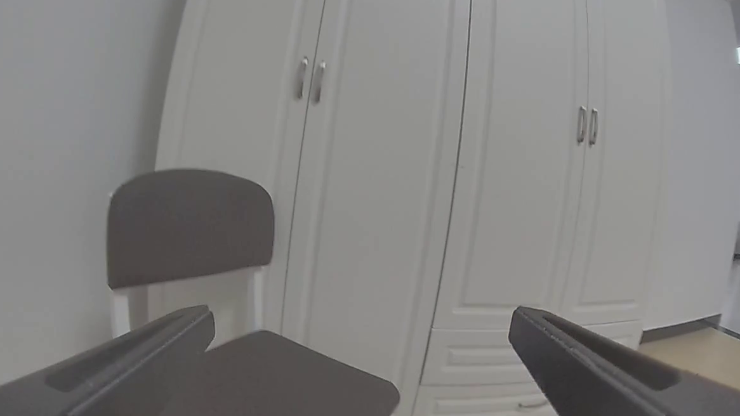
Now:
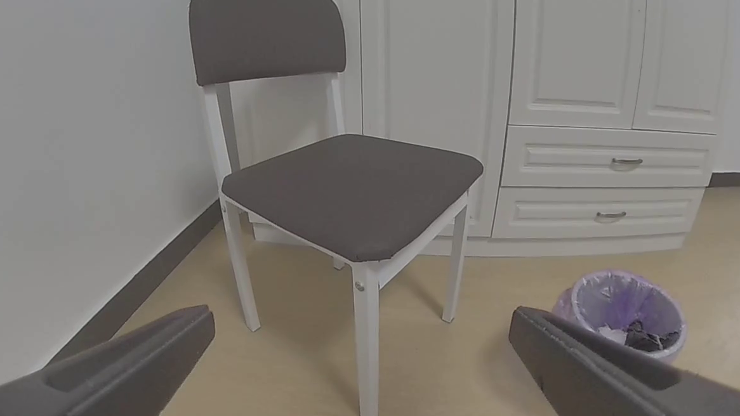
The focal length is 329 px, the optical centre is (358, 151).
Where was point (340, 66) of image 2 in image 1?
[265, 261]
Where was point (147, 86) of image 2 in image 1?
[63, 228]
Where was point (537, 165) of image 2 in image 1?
[458, 365]
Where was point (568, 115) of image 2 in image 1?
[493, 319]
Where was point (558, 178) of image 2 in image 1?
[480, 376]
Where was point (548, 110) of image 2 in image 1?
[473, 314]
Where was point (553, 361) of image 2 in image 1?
on the gripper
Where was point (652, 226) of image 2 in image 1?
hidden
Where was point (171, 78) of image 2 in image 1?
[90, 220]
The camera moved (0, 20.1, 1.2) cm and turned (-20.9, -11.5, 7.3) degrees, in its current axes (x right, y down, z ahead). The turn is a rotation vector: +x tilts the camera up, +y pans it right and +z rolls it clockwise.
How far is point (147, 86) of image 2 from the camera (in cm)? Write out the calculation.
Match in image 1: (63, 228)
Lens distortion: too large to triangulate
Depth ≈ 85.2 cm
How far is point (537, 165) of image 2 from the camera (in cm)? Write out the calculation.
Match in image 1: (458, 365)
Lens distortion: too large to triangulate
Depth ≈ 87.2 cm
